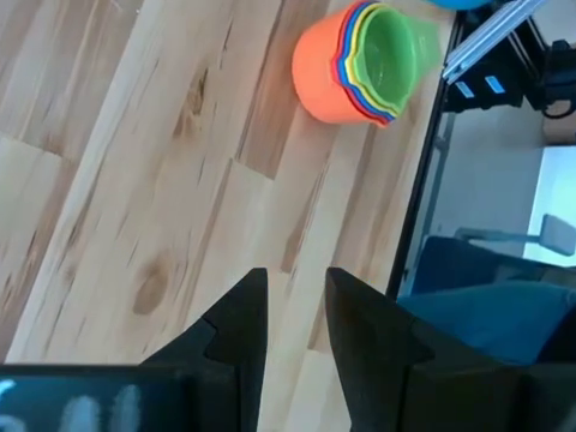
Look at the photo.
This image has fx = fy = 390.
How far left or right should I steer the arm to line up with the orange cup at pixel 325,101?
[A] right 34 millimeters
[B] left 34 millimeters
A
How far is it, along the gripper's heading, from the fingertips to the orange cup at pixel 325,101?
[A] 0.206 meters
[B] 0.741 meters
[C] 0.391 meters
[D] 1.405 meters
A
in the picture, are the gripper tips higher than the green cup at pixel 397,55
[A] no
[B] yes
A
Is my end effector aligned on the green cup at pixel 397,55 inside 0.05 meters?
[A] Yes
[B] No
B
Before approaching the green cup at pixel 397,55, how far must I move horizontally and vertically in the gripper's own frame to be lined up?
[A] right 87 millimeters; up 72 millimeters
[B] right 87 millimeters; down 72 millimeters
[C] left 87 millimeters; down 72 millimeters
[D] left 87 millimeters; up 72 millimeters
A
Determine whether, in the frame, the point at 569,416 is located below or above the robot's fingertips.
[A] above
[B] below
B
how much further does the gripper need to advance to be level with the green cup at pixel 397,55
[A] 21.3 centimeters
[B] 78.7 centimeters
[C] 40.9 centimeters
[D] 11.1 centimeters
A
